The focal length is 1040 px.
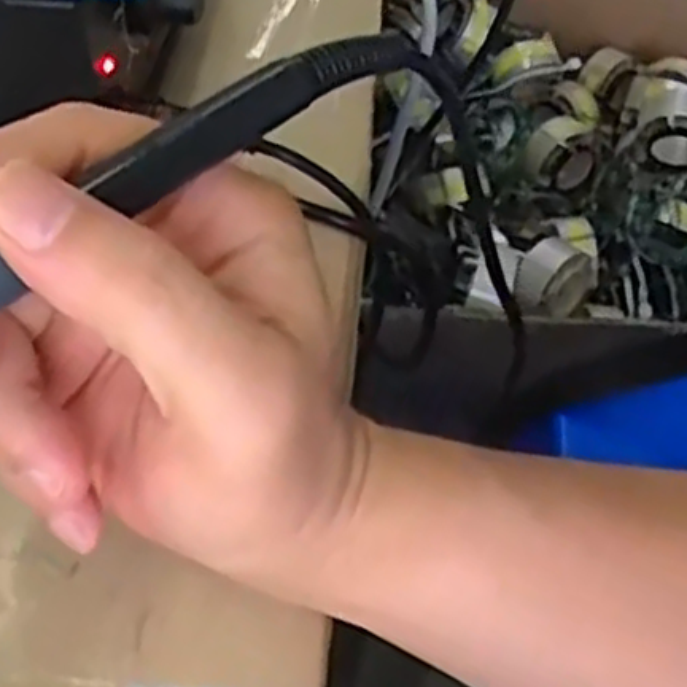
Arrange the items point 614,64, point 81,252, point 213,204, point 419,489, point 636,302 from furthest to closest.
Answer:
point 614,64
point 636,302
point 419,489
point 213,204
point 81,252

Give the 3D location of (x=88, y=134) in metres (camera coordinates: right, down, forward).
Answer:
(-0.053, -0.044, 0.213)

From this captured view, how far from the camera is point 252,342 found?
19.9 cm

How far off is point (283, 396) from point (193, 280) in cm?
3.0

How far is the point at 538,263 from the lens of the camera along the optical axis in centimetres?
78.5

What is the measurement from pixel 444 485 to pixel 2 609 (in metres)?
0.121

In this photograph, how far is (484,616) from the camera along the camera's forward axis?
27.2 cm

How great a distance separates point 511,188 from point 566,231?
8.5 cm

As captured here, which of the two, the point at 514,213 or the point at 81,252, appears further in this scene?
the point at 514,213

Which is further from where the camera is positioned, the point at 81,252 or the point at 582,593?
the point at 582,593

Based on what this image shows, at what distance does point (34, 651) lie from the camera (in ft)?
0.892

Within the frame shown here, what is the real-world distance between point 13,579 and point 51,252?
126mm

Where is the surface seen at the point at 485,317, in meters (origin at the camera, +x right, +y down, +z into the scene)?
(0.103, -0.020, 0.762)

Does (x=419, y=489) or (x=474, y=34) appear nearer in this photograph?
(x=419, y=489)

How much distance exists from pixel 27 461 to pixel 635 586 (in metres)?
0.157

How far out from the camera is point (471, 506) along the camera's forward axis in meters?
0.263

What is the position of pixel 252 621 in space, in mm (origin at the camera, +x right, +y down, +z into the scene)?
(-24, 73, 279)

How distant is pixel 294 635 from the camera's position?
0.280m

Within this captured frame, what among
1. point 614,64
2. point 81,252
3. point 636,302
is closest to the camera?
point 81,252

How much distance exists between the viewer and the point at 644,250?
0.836 m

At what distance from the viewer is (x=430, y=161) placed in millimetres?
894

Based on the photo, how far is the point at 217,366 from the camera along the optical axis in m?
0.195

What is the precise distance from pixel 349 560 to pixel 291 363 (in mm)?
65
